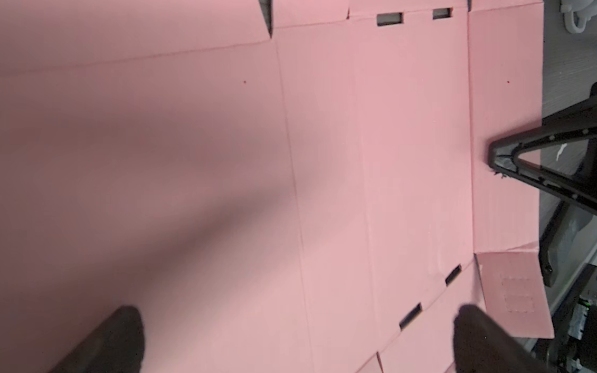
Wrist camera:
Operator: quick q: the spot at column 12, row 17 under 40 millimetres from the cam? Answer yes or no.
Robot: No
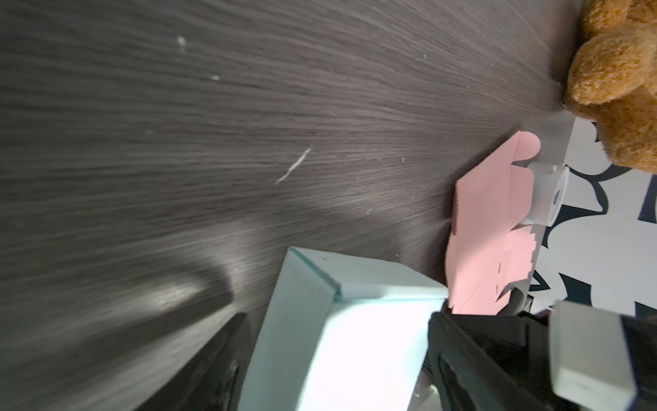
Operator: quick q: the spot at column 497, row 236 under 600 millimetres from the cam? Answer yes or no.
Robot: Yes
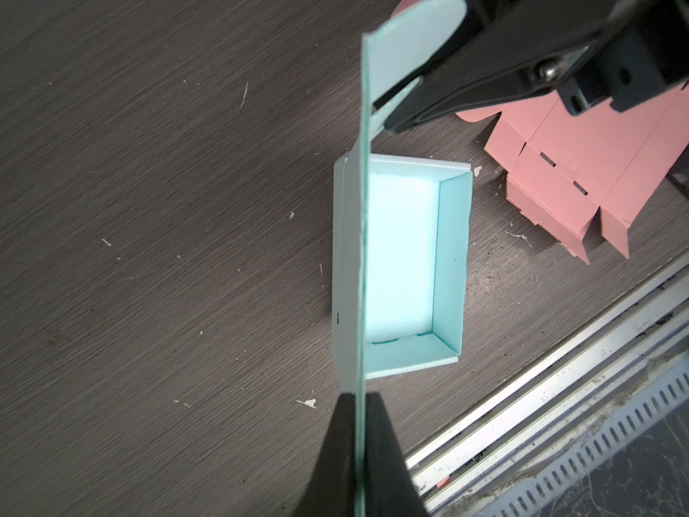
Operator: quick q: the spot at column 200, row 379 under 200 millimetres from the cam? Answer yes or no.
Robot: No
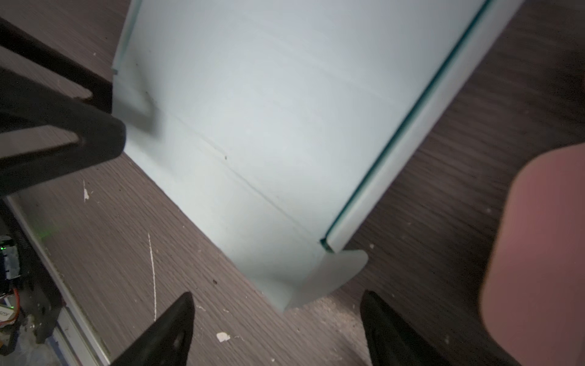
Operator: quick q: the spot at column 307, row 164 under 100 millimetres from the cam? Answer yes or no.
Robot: Yes
